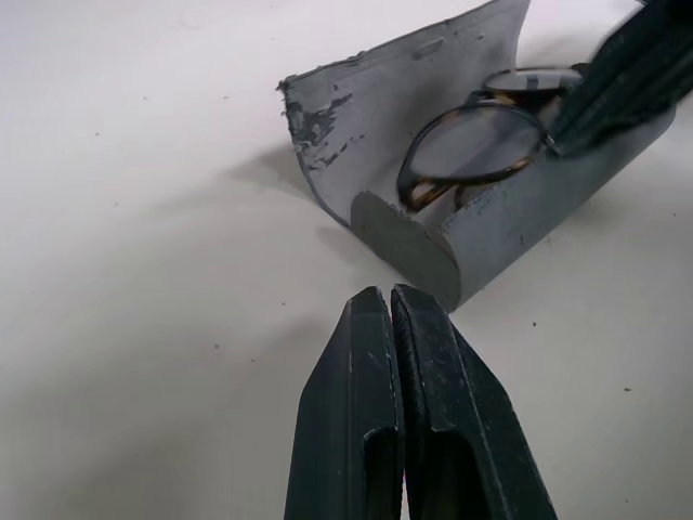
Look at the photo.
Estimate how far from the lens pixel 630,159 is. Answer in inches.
7.1
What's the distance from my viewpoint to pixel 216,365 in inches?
5.6
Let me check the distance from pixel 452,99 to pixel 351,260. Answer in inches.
4.0
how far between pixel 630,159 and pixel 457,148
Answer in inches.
2.9
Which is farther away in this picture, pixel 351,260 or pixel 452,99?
pixel 452,99
